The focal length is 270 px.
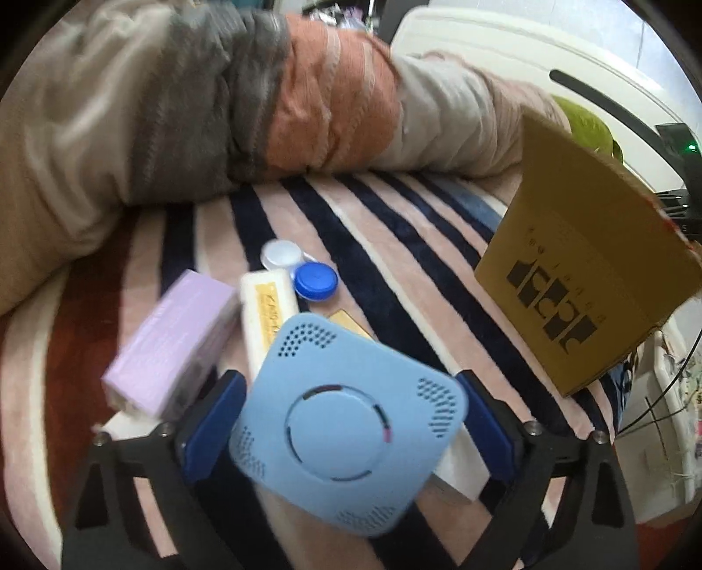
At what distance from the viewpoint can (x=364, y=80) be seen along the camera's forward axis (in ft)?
0.69

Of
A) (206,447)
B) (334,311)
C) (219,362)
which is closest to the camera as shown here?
(206,447)

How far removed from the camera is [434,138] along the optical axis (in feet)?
0.95

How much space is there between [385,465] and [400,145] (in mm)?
321

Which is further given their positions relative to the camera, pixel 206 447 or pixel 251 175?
pixel 251 175

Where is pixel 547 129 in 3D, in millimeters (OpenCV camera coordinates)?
(126, -107, 112)

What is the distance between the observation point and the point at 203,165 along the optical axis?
0.640ft

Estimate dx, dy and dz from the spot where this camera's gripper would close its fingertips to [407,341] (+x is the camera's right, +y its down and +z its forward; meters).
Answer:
(0.039, -0.004, 0.049)

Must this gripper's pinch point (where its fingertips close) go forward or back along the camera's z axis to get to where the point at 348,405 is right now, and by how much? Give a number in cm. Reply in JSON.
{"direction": "back", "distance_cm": 3.5}

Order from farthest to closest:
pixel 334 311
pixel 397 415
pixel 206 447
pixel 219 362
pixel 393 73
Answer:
pixel 393 73 → pixel 334 311 → pixel 219 362 → pixel 397 415 → pixel 206 447

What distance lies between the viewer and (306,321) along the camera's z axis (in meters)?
0.10

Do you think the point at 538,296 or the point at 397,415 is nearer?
the point at 397,415

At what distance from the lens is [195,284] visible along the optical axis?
0.14m

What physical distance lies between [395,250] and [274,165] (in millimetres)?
160

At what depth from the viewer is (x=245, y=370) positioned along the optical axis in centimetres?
14.2

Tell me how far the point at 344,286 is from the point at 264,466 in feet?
0.45

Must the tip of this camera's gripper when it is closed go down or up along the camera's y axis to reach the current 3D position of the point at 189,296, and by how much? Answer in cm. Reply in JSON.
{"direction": "up", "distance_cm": 3.5}

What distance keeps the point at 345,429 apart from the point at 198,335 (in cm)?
8.6

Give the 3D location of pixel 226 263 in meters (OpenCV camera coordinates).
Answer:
(-0.096, -0.026, 0.192)

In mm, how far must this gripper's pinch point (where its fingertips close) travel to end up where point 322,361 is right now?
34

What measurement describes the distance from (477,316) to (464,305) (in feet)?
0.05

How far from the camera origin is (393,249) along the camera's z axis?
24.5cm

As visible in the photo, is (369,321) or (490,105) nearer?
(369,321)

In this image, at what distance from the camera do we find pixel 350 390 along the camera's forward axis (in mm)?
96

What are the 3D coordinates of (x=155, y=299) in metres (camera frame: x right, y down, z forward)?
(-0.138, 0.002, 0.154)

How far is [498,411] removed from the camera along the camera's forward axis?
0.256ft

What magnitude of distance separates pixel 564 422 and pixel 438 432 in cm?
16.6
